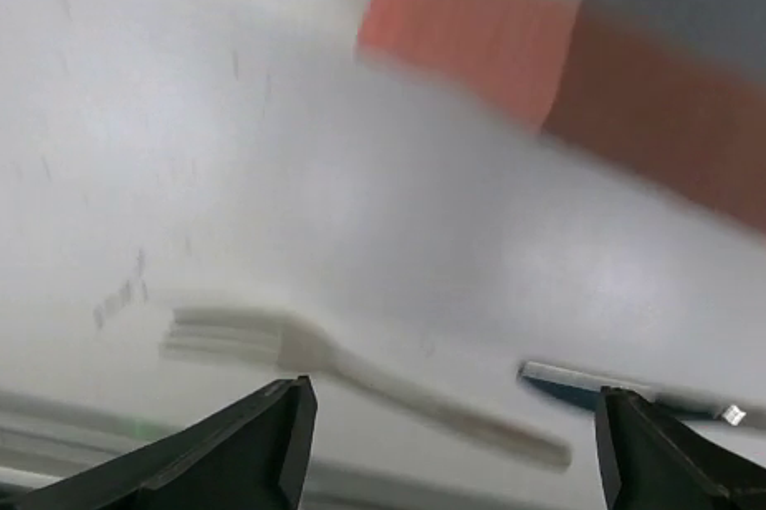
how much to nudge the hand left or right for the fork at (283, 340)
Give it in mm. Answer in JSON. Positive means right.
Answer:
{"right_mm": -77}
Robot self-check: advance 37 millimetres in gripper direction; still short of the fork at (283, 340)? Answer in JSON.
Answer:
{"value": true}
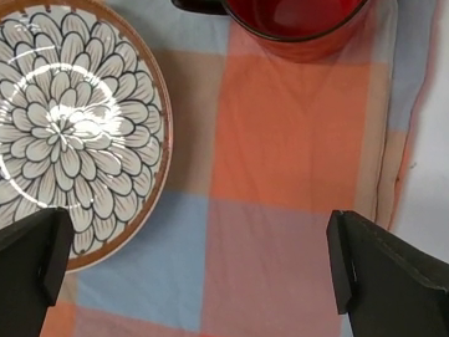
how much to nudge the hand left or right for the plate at (46, 111)
Give it in mm. Answer in JSON. Positive means right.
Answer:
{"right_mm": -128}
Robot self-check: advance 140 millimetres in gripper direction; still short of the plate at (46, 111)? Answer in JSON.
Answer:
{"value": true}
